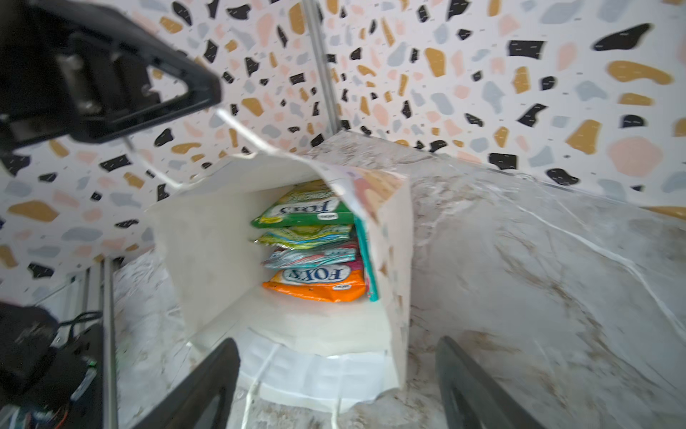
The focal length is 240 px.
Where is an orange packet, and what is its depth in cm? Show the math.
Position in the image: (332, 283)
Opposite edges: (273, 290), (364, 279)
Apparent span = √((364 - 273)² + (290 - 279)²) = 92 px
Real span ≈ 12.2 cm
Depth = focal length · real span / apparent span = 240 · 12.2 / 92 = 31.8 cm
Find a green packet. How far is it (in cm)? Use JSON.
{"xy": [296, 237], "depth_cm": 31.4}
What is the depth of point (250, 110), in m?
0.68
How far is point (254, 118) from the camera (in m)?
0.69
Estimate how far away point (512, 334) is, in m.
0.28
